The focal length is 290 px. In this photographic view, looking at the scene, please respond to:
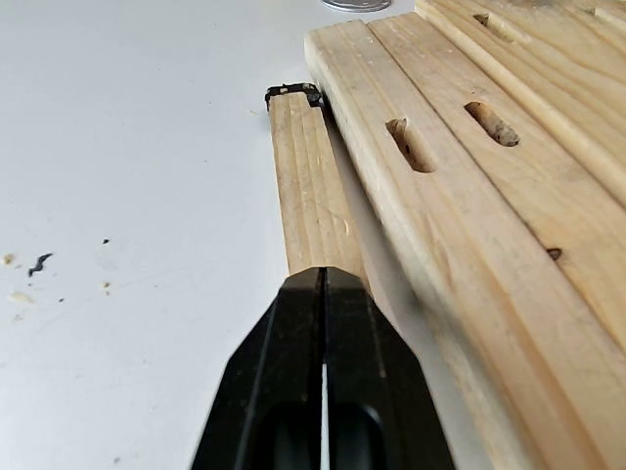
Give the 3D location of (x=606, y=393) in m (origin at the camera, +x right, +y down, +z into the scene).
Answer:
(0.063, 0.030, 0.064)

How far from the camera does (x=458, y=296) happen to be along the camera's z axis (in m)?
0.080

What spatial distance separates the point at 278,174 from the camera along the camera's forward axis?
12.3 cm

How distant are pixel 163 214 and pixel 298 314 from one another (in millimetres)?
98

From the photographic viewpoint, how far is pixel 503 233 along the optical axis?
89 millimetres

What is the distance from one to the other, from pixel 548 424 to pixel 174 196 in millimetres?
154

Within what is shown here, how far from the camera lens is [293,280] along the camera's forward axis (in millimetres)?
94

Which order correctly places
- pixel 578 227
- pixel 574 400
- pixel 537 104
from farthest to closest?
pixel 537 104, pixel 578 227, pixel 574 400

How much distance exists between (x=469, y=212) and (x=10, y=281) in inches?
6.98

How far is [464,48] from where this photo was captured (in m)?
0.149

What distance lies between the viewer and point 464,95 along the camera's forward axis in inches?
5.05

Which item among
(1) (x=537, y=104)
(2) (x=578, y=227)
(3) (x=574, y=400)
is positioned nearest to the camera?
(3) (x=574, y=400)

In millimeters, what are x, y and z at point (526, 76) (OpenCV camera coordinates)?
(90, -78, 128)

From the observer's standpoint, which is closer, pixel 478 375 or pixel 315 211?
pixel 478 375

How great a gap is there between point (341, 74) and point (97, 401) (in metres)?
0.166

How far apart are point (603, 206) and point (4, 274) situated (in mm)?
225

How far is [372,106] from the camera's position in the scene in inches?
5.06

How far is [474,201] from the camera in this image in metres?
0.096

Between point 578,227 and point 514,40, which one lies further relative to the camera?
point 514,40

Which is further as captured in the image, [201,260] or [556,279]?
[201,260]

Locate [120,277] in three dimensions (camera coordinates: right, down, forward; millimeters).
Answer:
(-80, 9, 120)

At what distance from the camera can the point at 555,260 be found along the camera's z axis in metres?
0.084

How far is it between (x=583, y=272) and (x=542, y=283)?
0.013 meters
